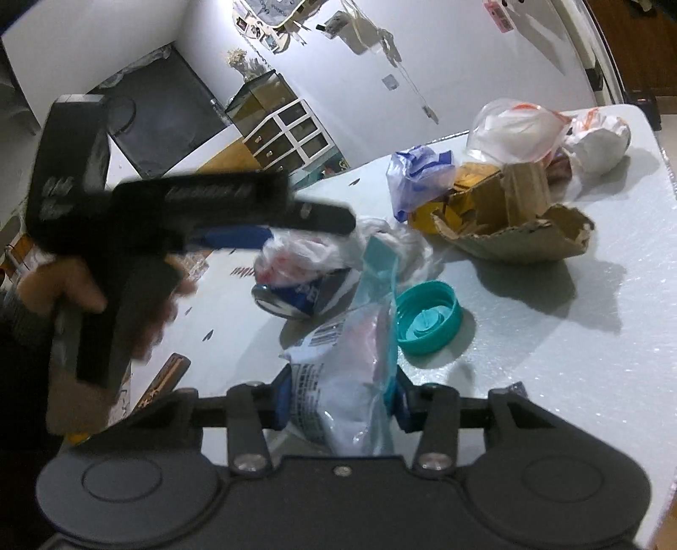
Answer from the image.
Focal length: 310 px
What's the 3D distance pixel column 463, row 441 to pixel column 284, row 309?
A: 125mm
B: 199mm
B: 199mm
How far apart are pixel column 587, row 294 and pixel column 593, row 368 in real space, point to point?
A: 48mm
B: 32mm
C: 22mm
A: 48mm
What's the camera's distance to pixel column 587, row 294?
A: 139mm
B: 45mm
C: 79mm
A: 139mm
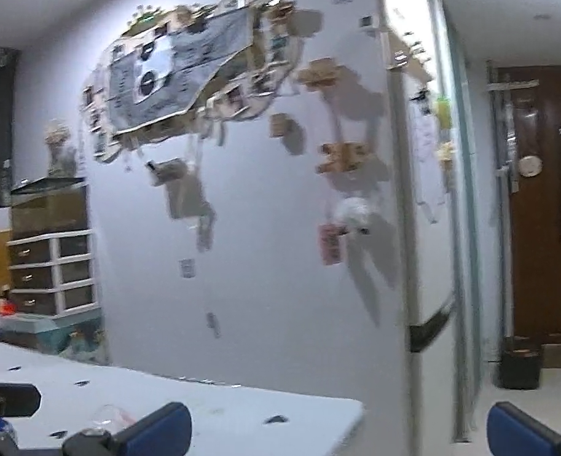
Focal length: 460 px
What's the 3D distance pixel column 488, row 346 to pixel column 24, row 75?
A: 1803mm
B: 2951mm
B: 2951mm
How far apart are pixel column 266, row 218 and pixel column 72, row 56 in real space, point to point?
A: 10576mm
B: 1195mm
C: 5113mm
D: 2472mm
B: 1195mm
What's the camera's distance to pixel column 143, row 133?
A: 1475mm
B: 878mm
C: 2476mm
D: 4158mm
A: 1475mm
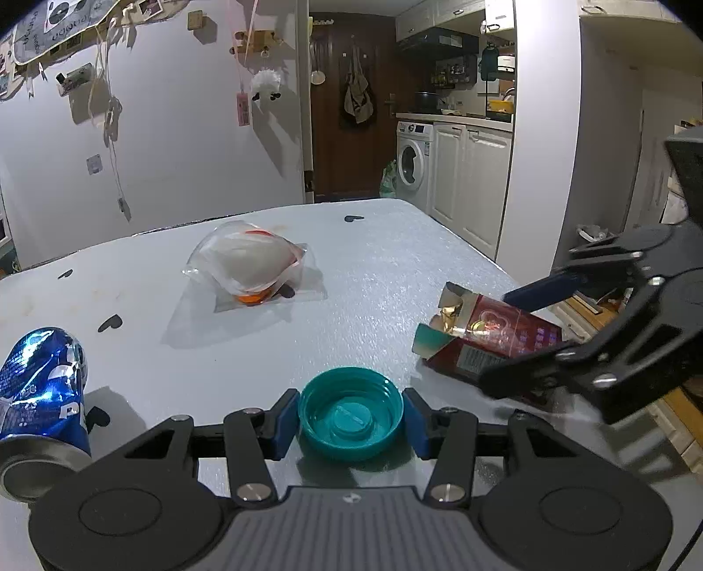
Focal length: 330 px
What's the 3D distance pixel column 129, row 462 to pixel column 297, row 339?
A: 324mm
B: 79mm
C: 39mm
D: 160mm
D: 160mm
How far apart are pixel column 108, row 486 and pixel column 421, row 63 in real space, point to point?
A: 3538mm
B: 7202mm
A: 3538mm
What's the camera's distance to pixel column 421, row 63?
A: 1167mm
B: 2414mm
B: 2414mm
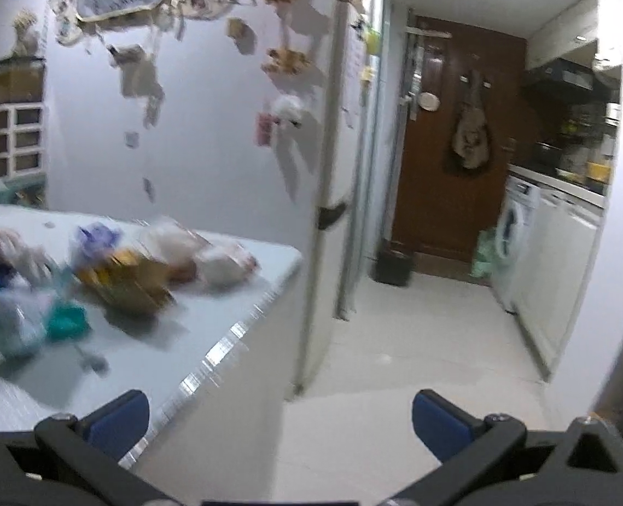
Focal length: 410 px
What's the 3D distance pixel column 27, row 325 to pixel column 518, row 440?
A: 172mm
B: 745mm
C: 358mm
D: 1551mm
C: 358mm
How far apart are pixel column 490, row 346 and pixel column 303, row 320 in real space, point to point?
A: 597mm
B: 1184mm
B: 1184mm
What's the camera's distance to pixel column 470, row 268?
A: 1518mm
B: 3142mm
B: 3142mm
